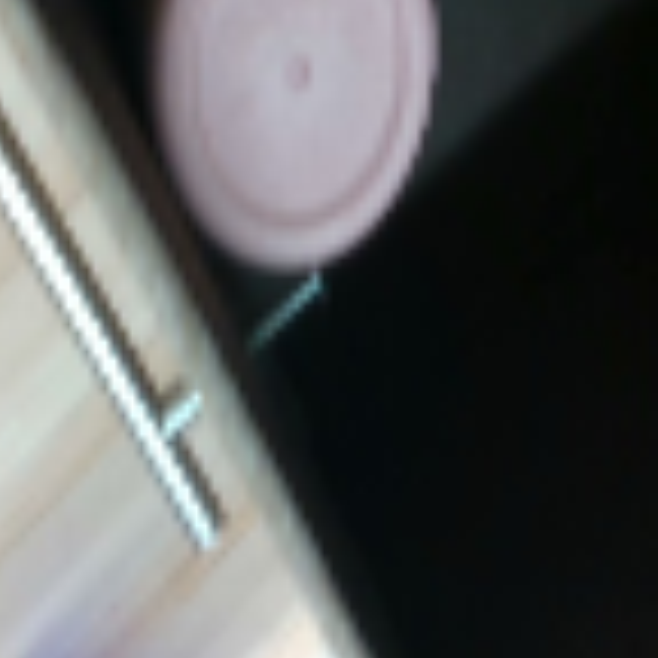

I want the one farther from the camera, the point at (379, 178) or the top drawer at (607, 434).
The top drawer at (607, 434).
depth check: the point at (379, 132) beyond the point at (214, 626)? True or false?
False.
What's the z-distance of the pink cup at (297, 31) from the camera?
0.273 m.
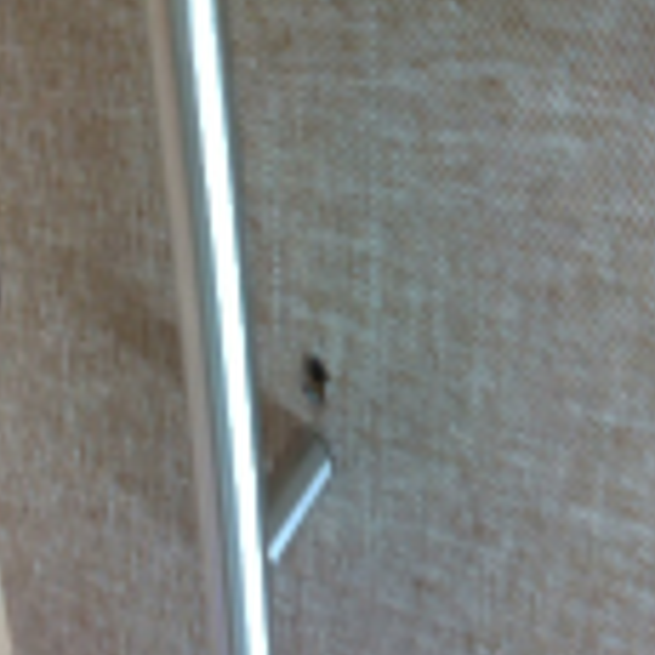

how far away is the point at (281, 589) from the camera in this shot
0.165 m.
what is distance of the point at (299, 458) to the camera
0.147 m.
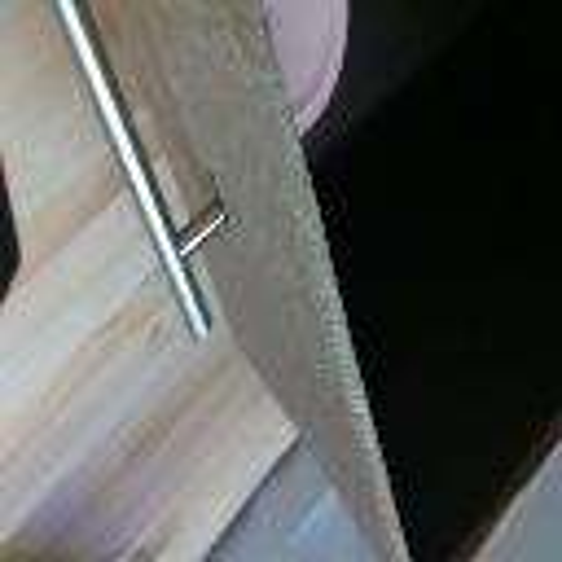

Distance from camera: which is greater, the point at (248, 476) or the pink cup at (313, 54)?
The point at (248, 476).
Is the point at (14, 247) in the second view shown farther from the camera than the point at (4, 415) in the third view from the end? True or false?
False.
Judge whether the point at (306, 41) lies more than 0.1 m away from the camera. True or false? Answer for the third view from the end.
True.
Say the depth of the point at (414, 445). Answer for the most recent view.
0.272 m.
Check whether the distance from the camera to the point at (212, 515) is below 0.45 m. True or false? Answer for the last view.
False.
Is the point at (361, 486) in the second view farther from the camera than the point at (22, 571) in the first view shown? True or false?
False.
